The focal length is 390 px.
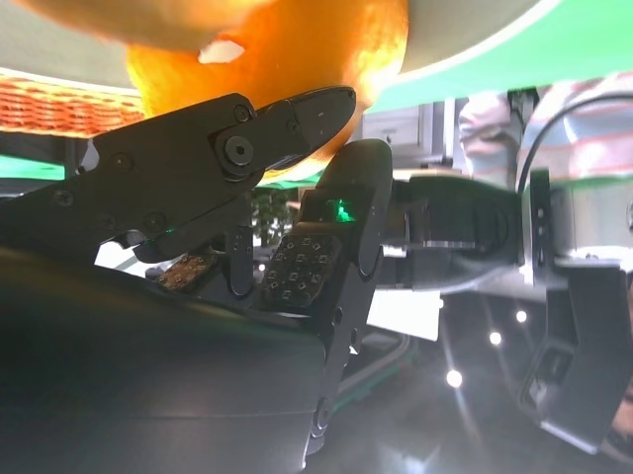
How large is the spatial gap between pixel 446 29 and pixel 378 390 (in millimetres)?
4010

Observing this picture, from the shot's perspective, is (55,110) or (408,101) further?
(408,101)

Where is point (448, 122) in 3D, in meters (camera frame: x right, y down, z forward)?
(0.607, -0.543, 1.839)

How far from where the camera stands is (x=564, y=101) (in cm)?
63.7

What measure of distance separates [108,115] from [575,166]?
26.90 inches

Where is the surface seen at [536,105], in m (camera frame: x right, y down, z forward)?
(0.416, -0.254, 0.739)

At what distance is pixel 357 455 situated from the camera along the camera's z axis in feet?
9.417

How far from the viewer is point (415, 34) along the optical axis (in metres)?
0.147

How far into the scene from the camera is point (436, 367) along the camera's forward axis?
4194mm

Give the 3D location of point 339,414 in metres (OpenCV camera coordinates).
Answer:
(0.158, 1.569, 3.370)

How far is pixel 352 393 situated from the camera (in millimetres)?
3707

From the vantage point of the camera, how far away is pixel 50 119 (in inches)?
13.31

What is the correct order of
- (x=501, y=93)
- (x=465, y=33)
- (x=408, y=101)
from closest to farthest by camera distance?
(x=465, y=33) < (x=408, y=101) < (x=501, y=93)

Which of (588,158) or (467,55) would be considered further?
(588,158)

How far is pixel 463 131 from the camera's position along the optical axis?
822mm

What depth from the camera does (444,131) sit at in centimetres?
186.0

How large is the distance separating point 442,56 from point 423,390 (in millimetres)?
4063

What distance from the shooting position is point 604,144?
23.84 inches

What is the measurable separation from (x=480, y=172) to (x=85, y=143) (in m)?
0.791

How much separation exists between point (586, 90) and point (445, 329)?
4.469 m

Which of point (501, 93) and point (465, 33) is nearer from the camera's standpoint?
point (465, 33)

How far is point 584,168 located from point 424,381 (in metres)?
3.707

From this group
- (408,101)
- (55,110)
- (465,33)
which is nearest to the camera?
(465,33)
